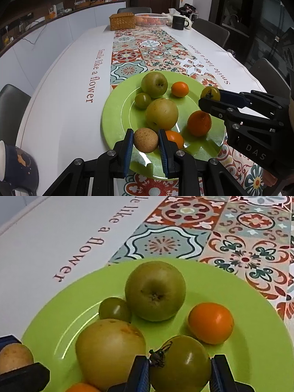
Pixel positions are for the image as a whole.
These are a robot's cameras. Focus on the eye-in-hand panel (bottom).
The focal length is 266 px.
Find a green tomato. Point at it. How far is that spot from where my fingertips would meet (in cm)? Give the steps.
Where the fingertips would meet: at (182, 364), depth ≈ 12.9 cm
Green tomato: at (181, 372), depth ≈ 10.6 cm
Forward = object depth − fingertip depth = 10.6 − 12.9 = -2.3 cm
Right of the fingertips ≈ 0.0 cm
Down from the fingertips ≈ -0.3 cm
Total distance = √(forward² + right² + down²) = √((-2.3)² + 0.0² + (-0.3)²) = 2.3 cm
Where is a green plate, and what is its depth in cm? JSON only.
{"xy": [266, 334], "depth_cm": 19.2}
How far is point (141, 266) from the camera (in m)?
0.208
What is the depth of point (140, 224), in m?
0.357
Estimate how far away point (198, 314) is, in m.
0.196
